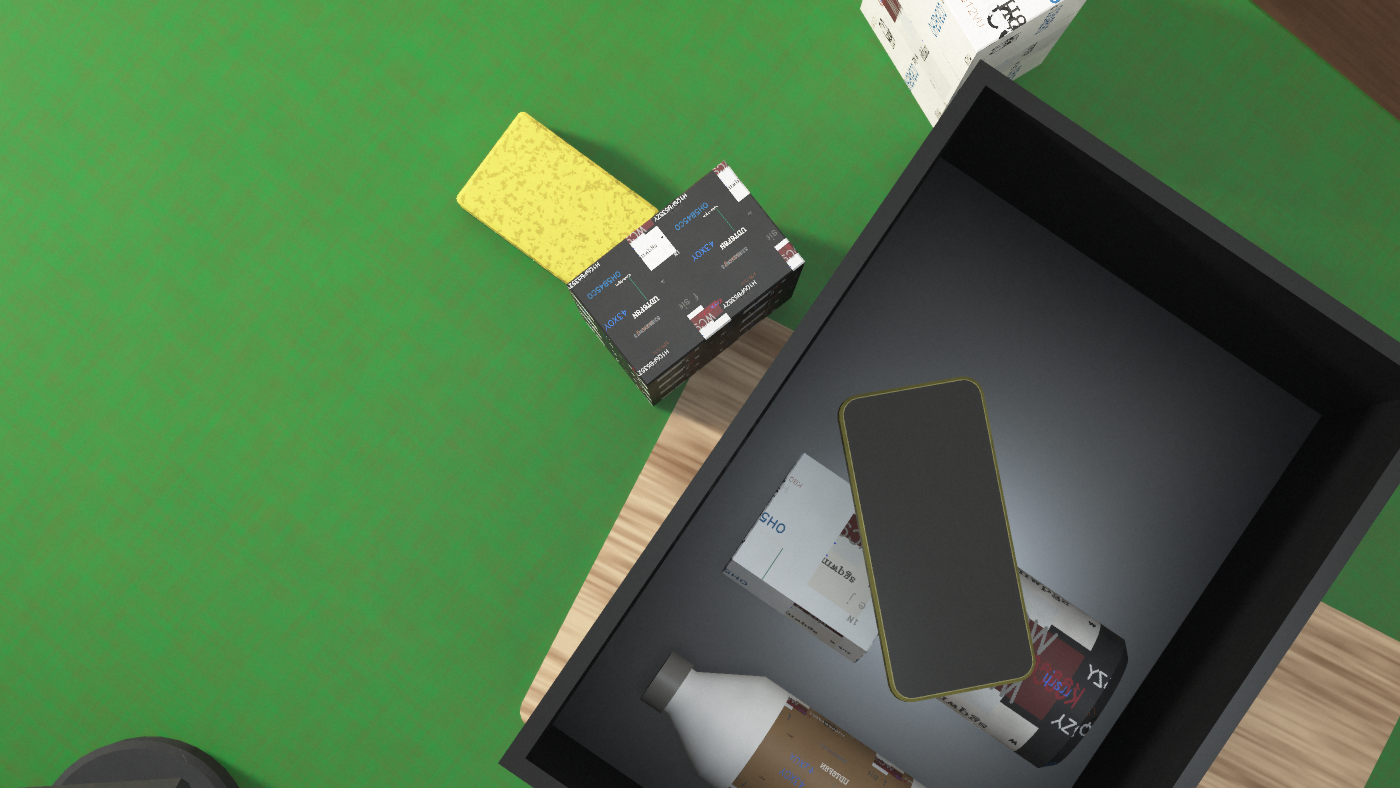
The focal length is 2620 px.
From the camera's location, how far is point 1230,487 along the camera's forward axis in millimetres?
1379

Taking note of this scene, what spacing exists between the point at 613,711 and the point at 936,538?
20.6cm

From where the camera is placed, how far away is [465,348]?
138.6cm

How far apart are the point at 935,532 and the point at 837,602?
0.242 ft

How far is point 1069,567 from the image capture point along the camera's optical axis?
137.7 cm

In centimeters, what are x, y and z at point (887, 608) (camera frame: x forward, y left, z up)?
(128.2, -9.2, -10.5)

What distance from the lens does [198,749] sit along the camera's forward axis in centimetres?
136.6

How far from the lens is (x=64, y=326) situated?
4.549 ft

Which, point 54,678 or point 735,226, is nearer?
point 735,226

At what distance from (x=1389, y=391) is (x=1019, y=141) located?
0.209 meters

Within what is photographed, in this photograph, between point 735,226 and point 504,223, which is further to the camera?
point 504,223

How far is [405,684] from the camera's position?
137.6 centimetres

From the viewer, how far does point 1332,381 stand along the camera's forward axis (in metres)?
1.286

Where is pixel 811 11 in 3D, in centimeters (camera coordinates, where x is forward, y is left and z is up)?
(139.7, -5.9, 20.4)

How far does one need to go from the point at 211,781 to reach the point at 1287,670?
1.842 ft

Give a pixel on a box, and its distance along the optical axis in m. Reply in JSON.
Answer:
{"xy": [687, 283], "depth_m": 1.211}

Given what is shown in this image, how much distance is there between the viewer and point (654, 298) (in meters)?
1.211

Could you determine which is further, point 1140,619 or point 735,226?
point 1140,619
